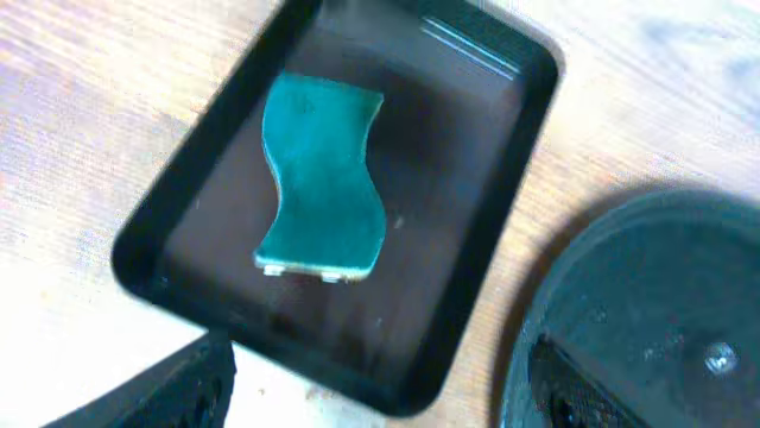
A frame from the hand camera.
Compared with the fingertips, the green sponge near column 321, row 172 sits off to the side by 37 mm to the left.
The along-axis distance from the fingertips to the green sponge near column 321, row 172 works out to 148 mm.
